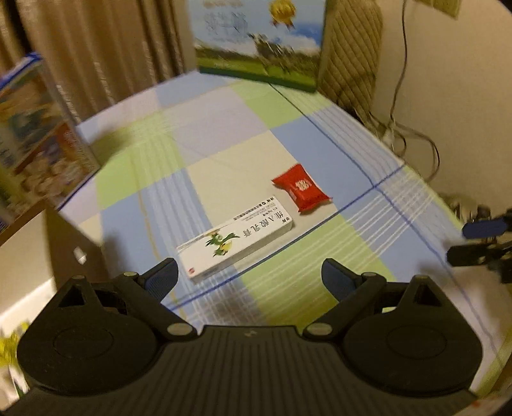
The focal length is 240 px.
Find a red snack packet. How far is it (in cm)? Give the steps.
Location: (296, 181)
Opposite edges: (285, 172), (315, 206)
Apparent span = √((315 - 285)² + (206 - 172)²) = 45 px
Physical span ≈ 5.8 cm
Depth = focal length × physical span / apparent span = 240 × 5.8 / 45 = 30.9 cm
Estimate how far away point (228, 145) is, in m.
0.36
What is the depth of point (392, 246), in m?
0.26
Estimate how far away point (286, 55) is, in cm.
37.8
